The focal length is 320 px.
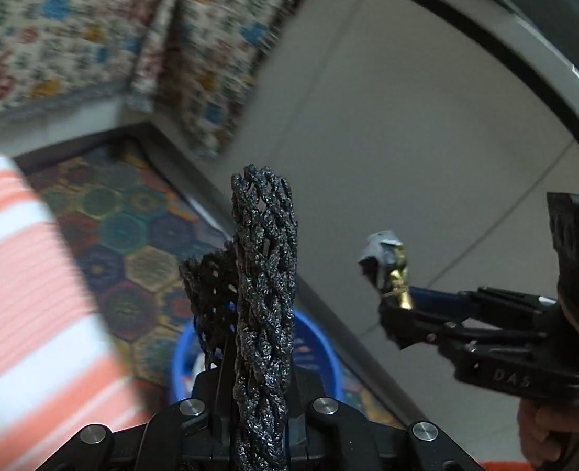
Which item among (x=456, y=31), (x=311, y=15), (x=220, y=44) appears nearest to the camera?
(x=456, y=31)

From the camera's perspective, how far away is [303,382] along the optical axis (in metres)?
0.093

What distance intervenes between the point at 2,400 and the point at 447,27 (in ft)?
2.149

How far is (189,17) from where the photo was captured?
0.564 metres

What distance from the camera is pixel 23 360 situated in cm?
12.2

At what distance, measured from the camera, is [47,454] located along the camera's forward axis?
0.322 feet

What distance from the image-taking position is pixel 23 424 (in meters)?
0.100

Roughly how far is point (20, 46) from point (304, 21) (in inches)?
22.39

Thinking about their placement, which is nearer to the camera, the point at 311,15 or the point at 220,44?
the point at 311,15

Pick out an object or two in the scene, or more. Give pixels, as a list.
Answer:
- black foam net sleeve (263, 312)

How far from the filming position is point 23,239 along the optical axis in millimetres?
166

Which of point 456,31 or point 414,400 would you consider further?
point 414,400

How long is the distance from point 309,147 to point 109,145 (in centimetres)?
65.0

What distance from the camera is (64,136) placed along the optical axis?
68.6 centimetres

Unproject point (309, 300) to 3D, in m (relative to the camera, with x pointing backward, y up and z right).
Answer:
(-0.775, -0.156, 0.049)

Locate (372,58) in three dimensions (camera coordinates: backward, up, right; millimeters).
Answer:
(-493, 307, 150)

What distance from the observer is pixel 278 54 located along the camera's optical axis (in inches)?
23.09
